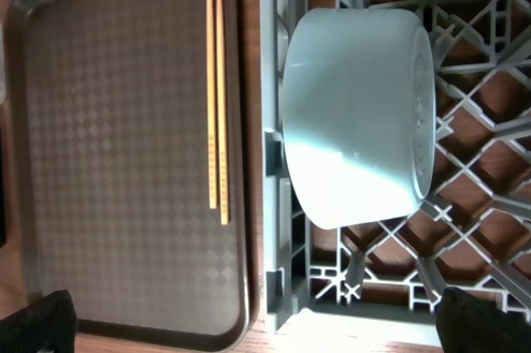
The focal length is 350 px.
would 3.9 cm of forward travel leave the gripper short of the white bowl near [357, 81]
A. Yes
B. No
A.
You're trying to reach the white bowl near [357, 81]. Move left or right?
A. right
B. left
A.
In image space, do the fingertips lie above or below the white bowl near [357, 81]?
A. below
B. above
A.
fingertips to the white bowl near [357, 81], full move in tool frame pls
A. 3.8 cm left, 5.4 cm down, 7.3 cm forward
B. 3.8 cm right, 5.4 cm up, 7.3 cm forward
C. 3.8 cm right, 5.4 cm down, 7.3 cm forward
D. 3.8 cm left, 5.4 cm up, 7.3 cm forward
B.
